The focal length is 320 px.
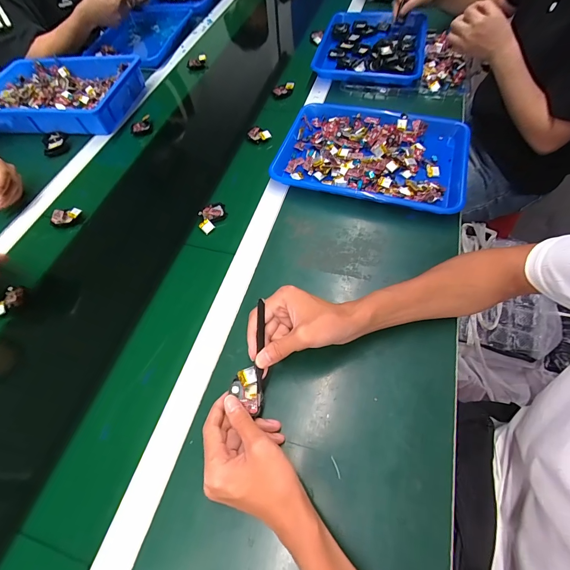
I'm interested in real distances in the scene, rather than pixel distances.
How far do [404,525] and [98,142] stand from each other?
0.87m

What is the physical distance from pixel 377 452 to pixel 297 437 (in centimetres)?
9.1

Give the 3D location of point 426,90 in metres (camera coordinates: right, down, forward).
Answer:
(0.314, -0.433, 0.708)

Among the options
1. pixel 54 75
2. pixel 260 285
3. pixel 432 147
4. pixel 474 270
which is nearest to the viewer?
pixel 474 270

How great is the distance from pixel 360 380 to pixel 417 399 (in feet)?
0.22

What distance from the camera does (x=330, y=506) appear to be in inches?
13.15

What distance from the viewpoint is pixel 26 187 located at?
64.5cm

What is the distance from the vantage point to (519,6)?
0.77 metres

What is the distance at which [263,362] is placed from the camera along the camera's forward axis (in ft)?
1.16

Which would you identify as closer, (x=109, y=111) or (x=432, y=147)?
(x=432, y=147)

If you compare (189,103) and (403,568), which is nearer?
(403,568)

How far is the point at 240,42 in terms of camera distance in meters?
1.63

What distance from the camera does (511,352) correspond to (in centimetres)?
68.7

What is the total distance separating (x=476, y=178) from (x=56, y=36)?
1173 mm

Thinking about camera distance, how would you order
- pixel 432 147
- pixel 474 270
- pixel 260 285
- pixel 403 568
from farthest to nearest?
pixel 432 147 > pixel 260 285 > pixel 474 270 > pixel 403 568

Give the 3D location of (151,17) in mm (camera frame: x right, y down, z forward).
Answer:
(-428, -855, 1016)

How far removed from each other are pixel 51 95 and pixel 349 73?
720 millimetres

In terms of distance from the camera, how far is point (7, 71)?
80.6 cm

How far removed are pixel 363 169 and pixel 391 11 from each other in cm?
57.1

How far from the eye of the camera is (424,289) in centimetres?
38.7

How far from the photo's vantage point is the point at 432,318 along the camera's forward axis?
0.42m

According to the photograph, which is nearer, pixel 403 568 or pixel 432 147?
pixel 403 568

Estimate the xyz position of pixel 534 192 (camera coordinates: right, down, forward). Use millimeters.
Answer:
(629, -232, 801)
